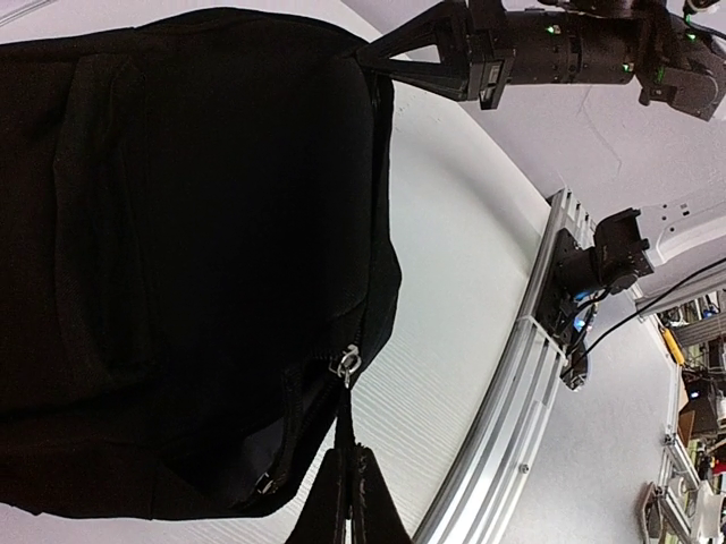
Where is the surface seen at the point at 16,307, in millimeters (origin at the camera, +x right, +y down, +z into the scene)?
(-175, 22, 147)

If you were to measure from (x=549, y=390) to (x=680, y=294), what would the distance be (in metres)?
0.417

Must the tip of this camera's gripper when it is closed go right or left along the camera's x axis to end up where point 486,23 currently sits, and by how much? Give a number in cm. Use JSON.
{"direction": "right", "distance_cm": 8.2}

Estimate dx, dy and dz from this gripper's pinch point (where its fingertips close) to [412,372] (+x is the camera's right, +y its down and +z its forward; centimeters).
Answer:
(5.6, 5.1, 26.3)

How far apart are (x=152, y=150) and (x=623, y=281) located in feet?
1.663

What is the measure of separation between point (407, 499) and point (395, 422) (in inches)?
2.97

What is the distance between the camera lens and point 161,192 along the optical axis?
21.6cm

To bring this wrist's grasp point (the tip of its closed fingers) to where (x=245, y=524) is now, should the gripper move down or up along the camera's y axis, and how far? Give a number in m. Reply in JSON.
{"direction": "down", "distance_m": 0.144}

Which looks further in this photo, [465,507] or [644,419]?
[644,419]

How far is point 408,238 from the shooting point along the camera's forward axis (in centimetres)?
41.6

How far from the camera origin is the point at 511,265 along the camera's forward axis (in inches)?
19.11

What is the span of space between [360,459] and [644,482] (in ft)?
2.435

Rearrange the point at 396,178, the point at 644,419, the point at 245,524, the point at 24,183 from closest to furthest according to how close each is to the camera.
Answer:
1. the point at 24,183
2. the point at 245,524
3. the point at 396,178
4. the point at 644,419

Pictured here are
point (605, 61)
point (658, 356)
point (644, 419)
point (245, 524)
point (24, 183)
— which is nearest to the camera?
point (24, 183)

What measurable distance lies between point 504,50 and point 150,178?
0.231 meters

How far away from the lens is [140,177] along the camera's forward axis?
212 millimetres

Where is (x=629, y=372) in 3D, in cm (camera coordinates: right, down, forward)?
(48.8, 19.0, 54.6)

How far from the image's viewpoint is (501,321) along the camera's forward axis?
439 millimetres

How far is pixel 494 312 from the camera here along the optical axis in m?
0.438

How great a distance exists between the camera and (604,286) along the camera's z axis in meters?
0.437

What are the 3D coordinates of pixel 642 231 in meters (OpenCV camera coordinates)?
(0.346, -0.040, 0.372)

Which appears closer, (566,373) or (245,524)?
(245,524)

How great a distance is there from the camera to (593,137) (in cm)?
51.4

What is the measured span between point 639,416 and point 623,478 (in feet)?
0.425

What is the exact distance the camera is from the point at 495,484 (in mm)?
338

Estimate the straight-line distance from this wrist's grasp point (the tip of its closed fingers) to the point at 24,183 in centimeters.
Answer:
23.4

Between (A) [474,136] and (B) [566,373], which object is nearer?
(B) [566,373]
